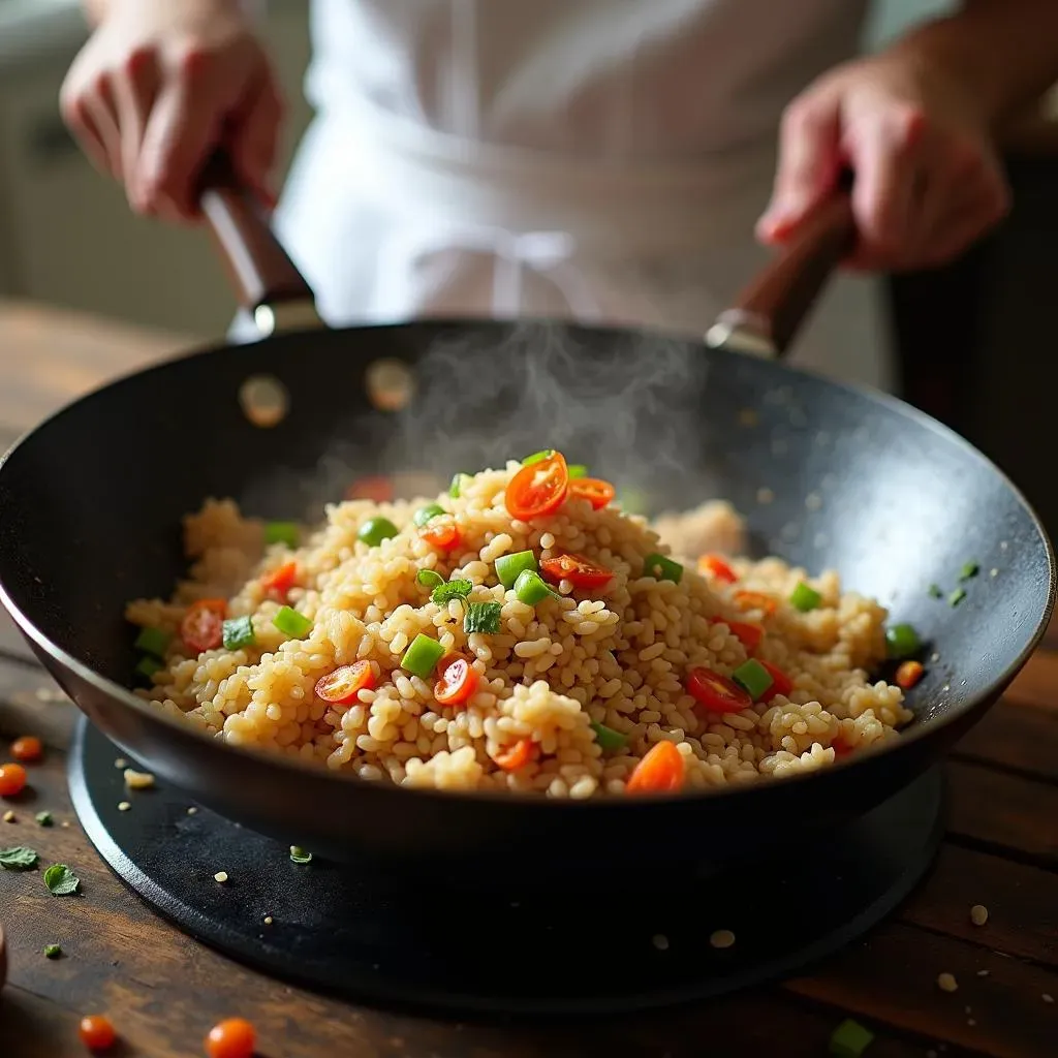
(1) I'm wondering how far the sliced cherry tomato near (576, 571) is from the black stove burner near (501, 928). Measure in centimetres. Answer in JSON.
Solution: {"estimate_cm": 11.8}
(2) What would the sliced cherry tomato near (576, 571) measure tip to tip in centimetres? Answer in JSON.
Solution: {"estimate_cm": 2.4}
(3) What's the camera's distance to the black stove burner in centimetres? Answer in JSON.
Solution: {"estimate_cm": 62.2}
